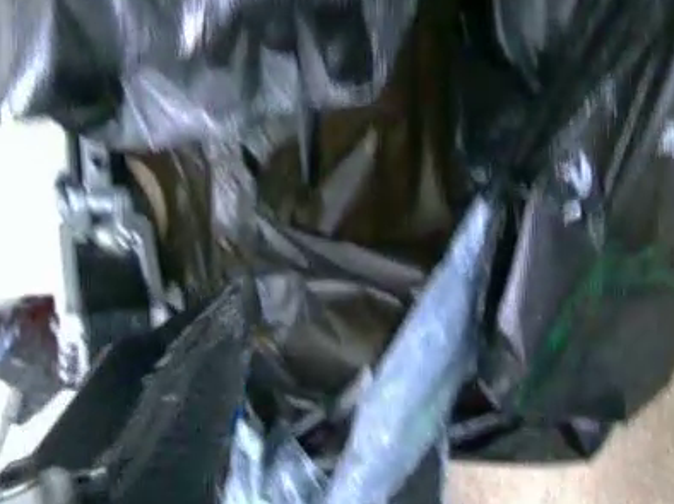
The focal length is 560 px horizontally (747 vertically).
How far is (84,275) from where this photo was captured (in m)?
0.252

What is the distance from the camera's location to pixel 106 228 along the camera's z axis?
0.830ft

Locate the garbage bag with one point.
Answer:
(580, 193)

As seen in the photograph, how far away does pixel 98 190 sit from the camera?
25.1 cm

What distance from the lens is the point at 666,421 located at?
1.414 ft

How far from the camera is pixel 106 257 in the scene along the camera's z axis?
0.838ft

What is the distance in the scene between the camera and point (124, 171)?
24.9 cm

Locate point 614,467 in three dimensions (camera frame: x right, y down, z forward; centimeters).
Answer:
(25.2, 14.6, 47.0)

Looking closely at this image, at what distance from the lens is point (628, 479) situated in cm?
46.1

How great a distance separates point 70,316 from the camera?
244mm
